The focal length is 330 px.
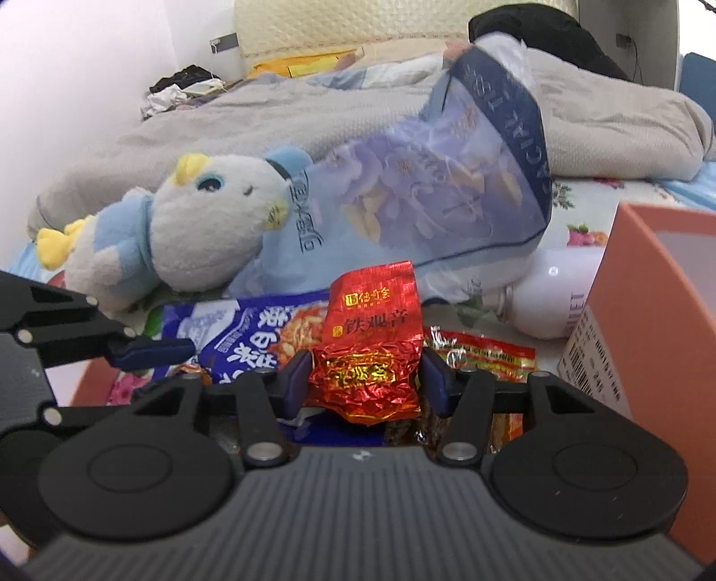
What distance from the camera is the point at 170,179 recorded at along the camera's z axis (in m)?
0.24

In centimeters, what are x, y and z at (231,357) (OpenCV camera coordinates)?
(-7.7, 4.7, 17.8)

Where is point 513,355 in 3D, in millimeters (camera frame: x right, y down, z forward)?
(95, 50, 193)

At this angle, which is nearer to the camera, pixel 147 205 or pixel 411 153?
pixel 411 153

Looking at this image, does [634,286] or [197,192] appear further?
[197,192]

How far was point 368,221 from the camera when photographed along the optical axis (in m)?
0.22

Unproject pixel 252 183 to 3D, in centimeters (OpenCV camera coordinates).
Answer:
(-8.8, -7.3, 24.2)

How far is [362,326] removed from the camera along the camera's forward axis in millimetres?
156

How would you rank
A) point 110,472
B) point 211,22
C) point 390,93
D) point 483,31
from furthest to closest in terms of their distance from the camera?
point 211,22 > point 483,31 > point 390,93 > point 110,472

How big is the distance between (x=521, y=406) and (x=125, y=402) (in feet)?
0.83

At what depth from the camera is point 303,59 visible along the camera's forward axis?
1286 millimetres

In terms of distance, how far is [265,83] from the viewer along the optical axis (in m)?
0.85

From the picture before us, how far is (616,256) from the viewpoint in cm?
11.6

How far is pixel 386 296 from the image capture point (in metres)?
0.17

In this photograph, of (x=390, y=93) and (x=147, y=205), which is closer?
(x=147, y=205)

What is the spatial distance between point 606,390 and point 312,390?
13.7cm

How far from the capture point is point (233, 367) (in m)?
0.17

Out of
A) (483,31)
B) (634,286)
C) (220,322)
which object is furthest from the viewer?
(483,31)

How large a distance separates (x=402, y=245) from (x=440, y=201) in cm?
4.3

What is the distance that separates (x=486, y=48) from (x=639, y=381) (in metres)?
0.20

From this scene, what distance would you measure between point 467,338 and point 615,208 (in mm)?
274

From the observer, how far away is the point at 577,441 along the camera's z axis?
5.2cm

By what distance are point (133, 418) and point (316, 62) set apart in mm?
1450
